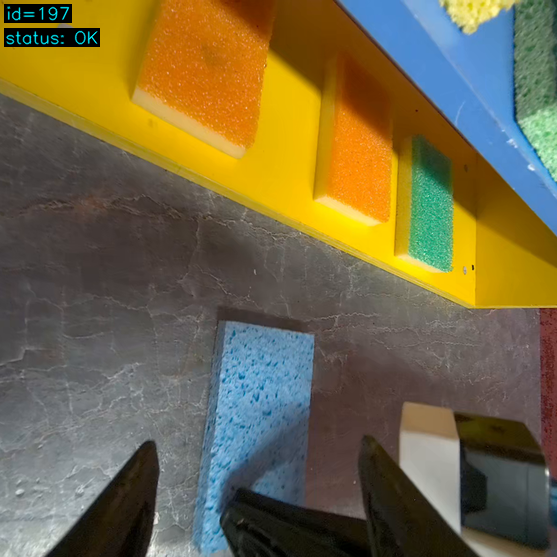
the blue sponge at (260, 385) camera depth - 7.9 inches.
